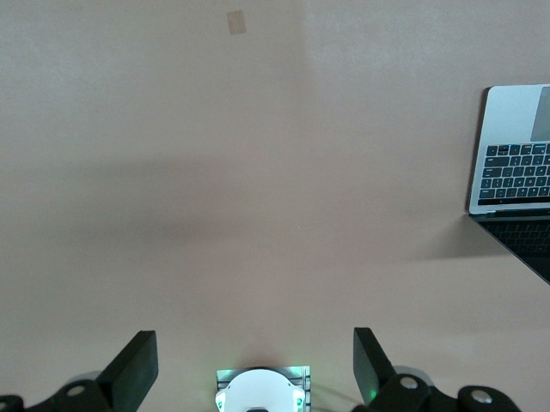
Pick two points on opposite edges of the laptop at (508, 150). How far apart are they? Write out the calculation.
Real size ≈ 25.0 cm
Opposite edges: (508, 86), (508, 249)
Apparent size = 249 − 86 = 163 px
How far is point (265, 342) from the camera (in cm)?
66.4
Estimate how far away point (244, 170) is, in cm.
54.9
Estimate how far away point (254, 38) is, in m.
0.484
